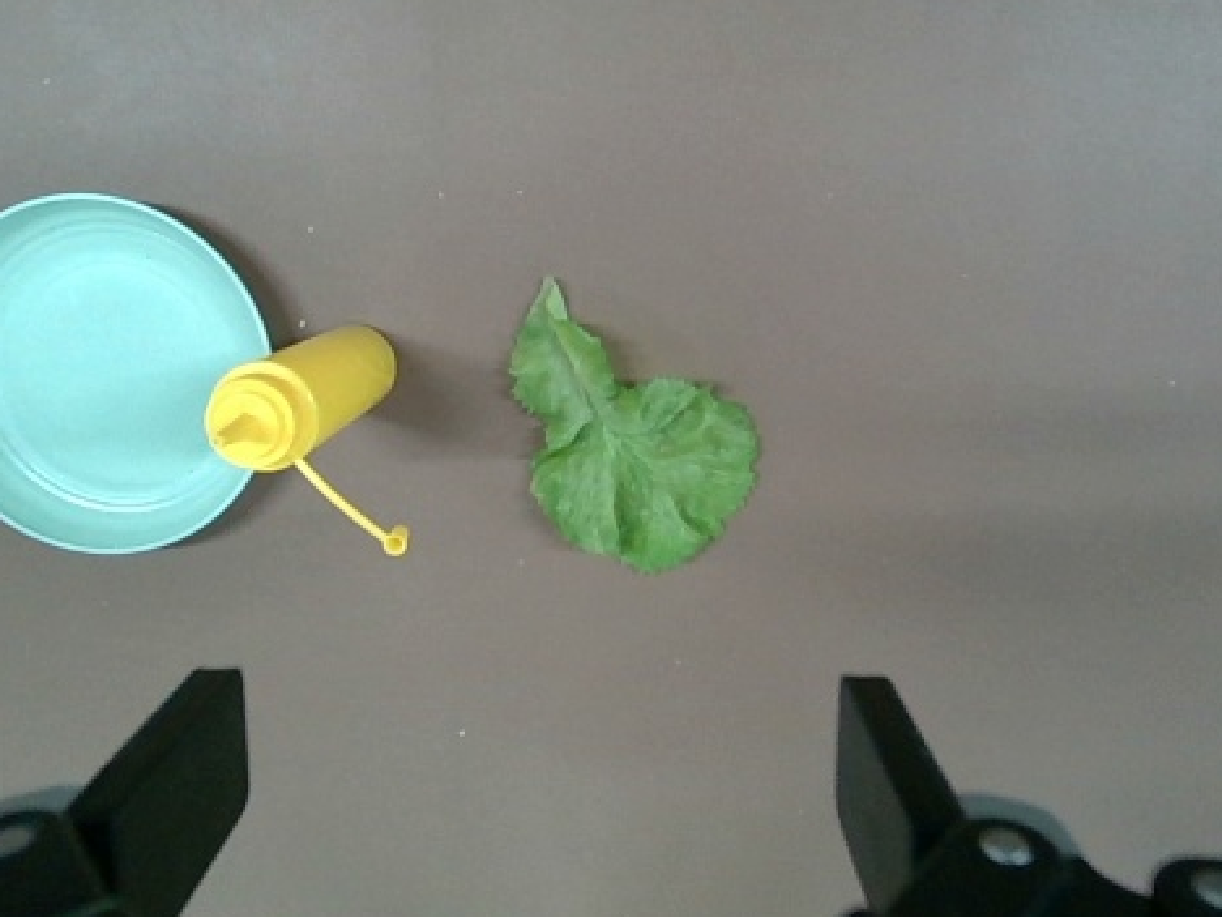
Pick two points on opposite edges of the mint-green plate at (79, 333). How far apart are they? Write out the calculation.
Real size ≈ 19.6 cm
Edge pixels: (62, 548), (112, 199)
Size in pixels = √((112 − 62)² + (548 − 199)²) = 353 px
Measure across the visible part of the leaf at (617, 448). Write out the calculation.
Real size ≈ 13.9 cm
Edge pixels: (514, 380), (724, 518)
Size in pixels = √((724 − 514)² + (518 − 380)²) = 251 px
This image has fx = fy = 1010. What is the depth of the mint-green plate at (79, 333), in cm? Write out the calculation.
Distance = focal length × real size / size in pixels = 1010 × 19.6 / 353 = 56.1 cm
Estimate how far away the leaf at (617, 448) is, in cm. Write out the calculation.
Distance = focal length × real size / size in pixels = 1010 × 13.9 / 251 = 55.9 cm
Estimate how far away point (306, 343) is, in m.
0.479
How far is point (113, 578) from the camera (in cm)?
58.7
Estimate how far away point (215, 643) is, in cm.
59.0
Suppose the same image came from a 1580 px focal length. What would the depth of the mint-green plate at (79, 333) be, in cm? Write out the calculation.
Distance = focal length × real size / size in pixels = 1580 × 19.6 / 353 = 87.7 cm
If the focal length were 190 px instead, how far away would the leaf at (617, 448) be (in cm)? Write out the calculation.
Distance = focal length × real size / size in pixels = 190 × 13.9 / 251 = 10.5 cm
